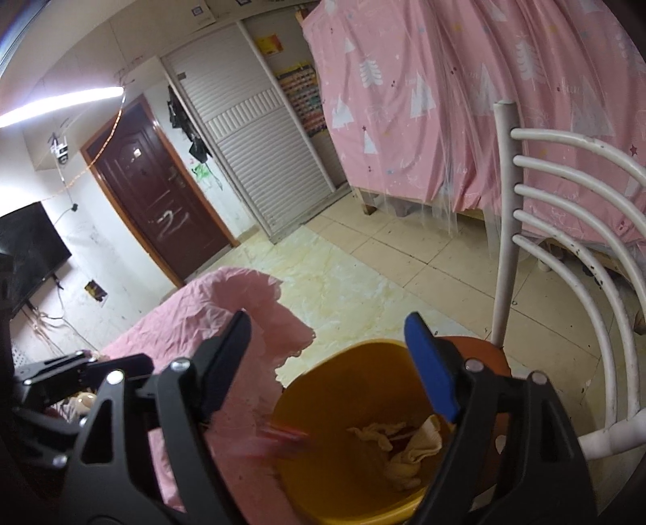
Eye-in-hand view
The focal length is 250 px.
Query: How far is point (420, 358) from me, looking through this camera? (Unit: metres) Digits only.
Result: 0.090
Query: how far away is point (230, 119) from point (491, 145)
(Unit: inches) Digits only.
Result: 71.7
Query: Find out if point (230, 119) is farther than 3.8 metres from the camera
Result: No.
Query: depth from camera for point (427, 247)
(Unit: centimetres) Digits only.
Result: 132.1
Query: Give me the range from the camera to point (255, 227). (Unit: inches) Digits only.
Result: 106.4
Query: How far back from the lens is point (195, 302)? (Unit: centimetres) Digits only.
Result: 32.5
